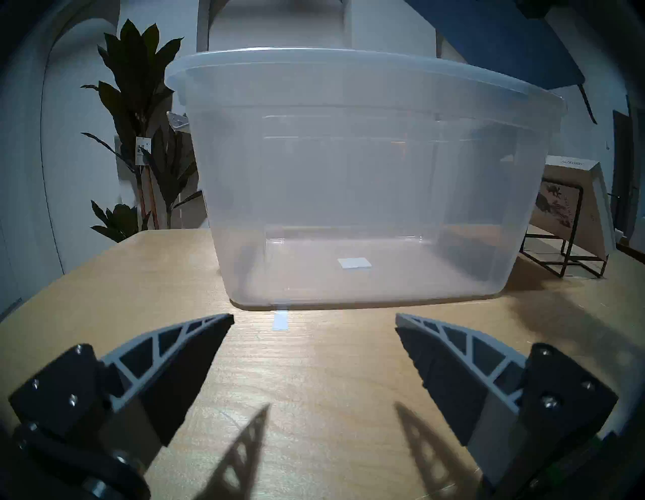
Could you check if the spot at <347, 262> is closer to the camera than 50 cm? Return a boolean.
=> true
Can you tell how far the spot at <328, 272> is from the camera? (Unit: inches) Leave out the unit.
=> 9.8
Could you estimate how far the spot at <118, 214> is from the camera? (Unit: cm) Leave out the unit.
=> 106.1
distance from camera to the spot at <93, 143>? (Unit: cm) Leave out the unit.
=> 112.9
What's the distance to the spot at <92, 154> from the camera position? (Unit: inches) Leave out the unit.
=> 45.2
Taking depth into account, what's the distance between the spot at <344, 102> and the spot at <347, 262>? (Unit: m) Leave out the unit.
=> 0.142
